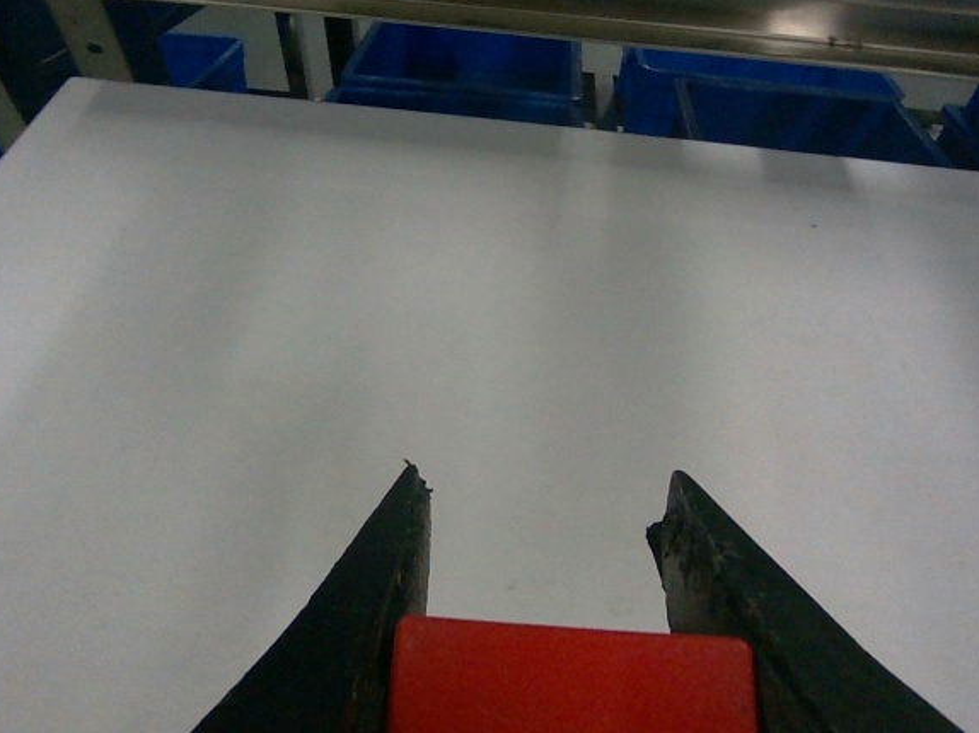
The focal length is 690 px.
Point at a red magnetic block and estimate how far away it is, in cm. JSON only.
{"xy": [570, 679], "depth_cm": 6.4}
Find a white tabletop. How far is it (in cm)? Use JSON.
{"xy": [434, 290], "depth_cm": 35.9}
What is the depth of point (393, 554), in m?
0.08
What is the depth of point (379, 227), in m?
0.38
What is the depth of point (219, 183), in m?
0.40
